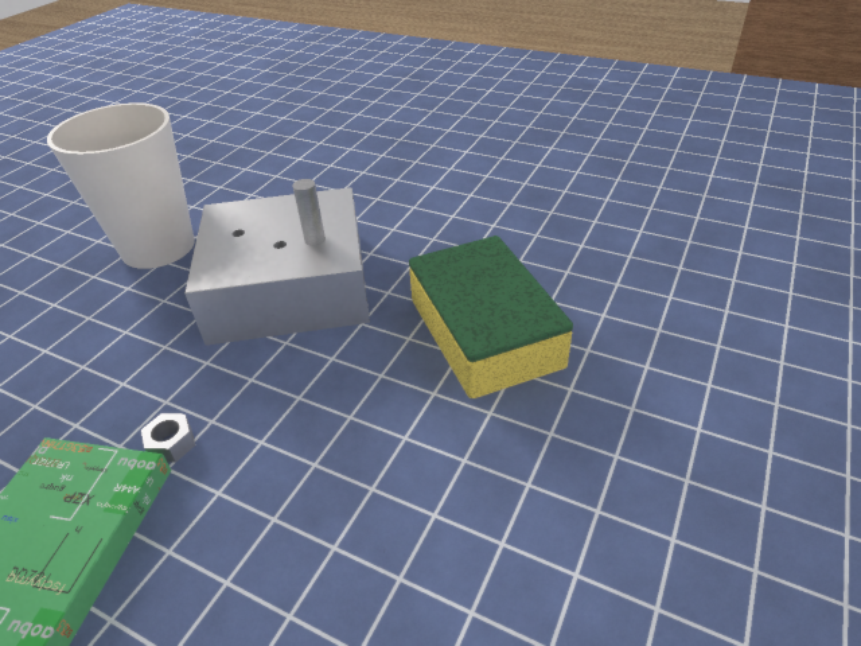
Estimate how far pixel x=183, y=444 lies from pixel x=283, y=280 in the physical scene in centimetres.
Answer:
12.2 cm
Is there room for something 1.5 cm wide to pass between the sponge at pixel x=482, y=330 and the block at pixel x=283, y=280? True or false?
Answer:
true
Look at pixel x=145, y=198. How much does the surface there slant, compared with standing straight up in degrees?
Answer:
7°
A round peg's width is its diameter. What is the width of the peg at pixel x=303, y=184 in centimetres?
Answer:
1.5 cm
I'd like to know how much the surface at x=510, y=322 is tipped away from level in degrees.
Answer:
0°
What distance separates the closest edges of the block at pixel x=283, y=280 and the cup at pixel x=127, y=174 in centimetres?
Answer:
2.3 cm
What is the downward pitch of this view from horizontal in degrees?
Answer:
42°
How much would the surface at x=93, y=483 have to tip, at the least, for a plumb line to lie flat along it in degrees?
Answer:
90°
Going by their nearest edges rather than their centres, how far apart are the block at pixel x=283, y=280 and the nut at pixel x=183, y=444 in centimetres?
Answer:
7.4 cm
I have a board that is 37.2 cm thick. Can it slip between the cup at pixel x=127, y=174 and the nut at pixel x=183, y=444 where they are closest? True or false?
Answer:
false
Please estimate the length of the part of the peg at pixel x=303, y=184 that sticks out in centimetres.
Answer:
4.5 cm
